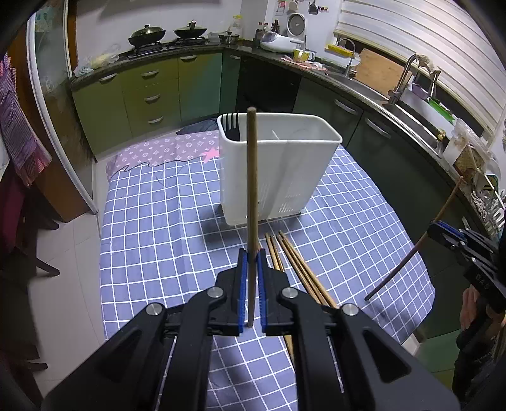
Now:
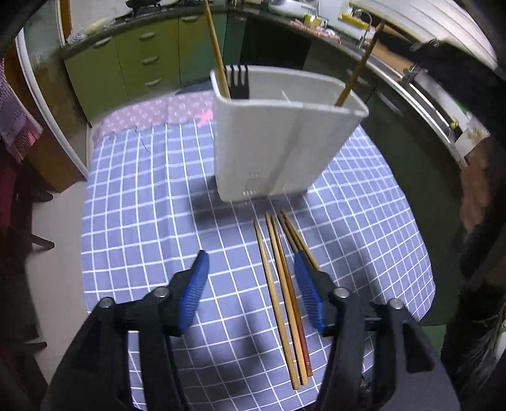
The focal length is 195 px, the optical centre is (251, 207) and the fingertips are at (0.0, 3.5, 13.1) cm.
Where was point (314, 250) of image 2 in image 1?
[310, 263]
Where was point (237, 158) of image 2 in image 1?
[238, 187]
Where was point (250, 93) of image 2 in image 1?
[245, 134]
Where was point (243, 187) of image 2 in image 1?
[245, 213]
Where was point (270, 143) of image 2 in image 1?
[263, 173]
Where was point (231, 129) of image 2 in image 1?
[235, 164]
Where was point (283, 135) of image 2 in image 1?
[273, 166]
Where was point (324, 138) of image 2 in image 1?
[308, 166]
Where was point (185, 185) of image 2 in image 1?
[195, 212]
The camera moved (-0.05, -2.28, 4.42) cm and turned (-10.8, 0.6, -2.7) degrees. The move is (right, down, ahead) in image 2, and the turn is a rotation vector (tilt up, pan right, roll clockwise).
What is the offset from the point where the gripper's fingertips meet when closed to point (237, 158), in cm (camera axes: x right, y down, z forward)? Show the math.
Match in image 1: (238, 187)
Lens distortion: small
Corrected for the turn = (238, 187) rotated by (10.8, -0.6, 2.7) degrees = (237, 148)
Parallax in y = 148 - 158 = -10 px
Pixels from centre = 148 - 207 = -59 px
Depth = (focal length * move down - pixels from centre * move ahead) / parallax = (195 * (-2.28) - (-59) * 4.42) / (-10) = (-444.6 - (-260.78)) / (-10) = -183.82 / (-10) = 18.4 cm
Right of the camera = (x - centre x) * depth / focal length = (237 - 251) * 18.4 / 195 = -1.3 cm
Down from the camera = (y - centre y) * depth / focal length = (158 - 207) * 18.4 / 195 = -4.6 cm
From the fingertips = (right, down, depth) - fingertips = (-1.3, -4.6, 18.4) - (0.0, 3.5, 13.1) = (-1.3, -8.1, 5.3) cm
Between the fingers? no
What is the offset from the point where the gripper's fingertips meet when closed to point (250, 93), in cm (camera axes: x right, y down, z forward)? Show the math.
Match in image 1: (245, 134)
Lens distortion: too large to triangulate
Depth by eye: about 16.6 cm
Right of the camera: about -0.1 cm
Down from the camera: about -11.0 cm
From the fingertips = (right, down, depth) - fingertips = (-0.1, -11.0, 16.6) - (0.0, 3.5, 13.1) = (-0.1, -14.5, 3.5) cm
Between the fingers? no
